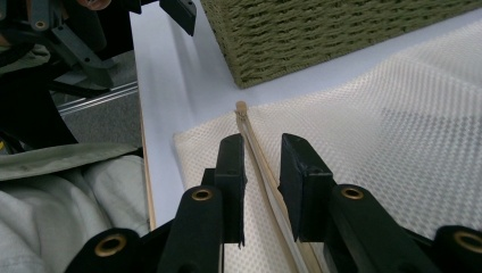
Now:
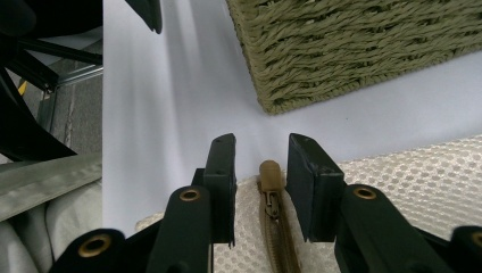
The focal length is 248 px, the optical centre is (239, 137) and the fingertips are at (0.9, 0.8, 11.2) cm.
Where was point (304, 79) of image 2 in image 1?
[256, 66]
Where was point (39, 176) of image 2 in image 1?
[79, 152]
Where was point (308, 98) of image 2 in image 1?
[260, 78]
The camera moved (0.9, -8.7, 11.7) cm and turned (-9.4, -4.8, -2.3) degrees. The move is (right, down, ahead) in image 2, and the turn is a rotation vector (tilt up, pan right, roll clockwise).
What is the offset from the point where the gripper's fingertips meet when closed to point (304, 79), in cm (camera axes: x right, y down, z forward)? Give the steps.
Match in image 1: (256, 66)
Lens distortion: small
With the camera's turn undone = (256, 66) rotated by (9.4, 4.8, 2.3) degrees = (283, 20)
Shift in y = 20 - 79 = -59 px
Pixels from centre = 20 - 137 = -117 px
Depth = (focal length * move down - pixels from centre * move ahead) / shift = (248 * (-8.7) - (-117) * 11.7) / (-59) = (-2157.6 - (-1368.9)) / (-59) = -788.7 / (-59) = 13.4 cm
Right of the camera = (x - centre x) * depth / focal length = (304 - 239) * 13.4 / 248 = 3.5 cm
Down from the camera = (y - centre y) * depth / focal length = (79 - 137) * 13.4 / 248 = -3.1 cm
Offset = (right, down, depth) - fingertips = (3.5, -3.1, 13.4) - (0.9, 0.8, 11.2) = (2.6, -3.9, 2.2) cm
Would the fingertips close on that exact spot? no
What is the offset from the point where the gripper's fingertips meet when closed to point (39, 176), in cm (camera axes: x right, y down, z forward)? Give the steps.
Match in image 1: (79, 152)
Lens distortion: small
With the camera's turn undone = (79, 152) rotated by (9.4, 4.8, 2.3) degrees = (107, 106)
Shift in y = 106 - 176 = -70 px
Pixels from centre = 106 - 137 = -31 px
Depth = (focal length * move down - pixels from centre * move ahead) / shift = (248 * (-8.7) - (-31) * 11.7) / (-70) = (-2157.6 - (-362.7)) / (-70) = -1794.9 / (-70) = 25.6 cm
Right of the camera: about -21.0 cm
Down from the camera: about 4.2 cm
Offset = (right, down, depth) - fingertips = (-21.0, 4.2, 25.6) - (0.9, 0.8, 11.2) = (-21.9, 3.4, 14.4) cm
Would the fingertips close on that exact spot? no
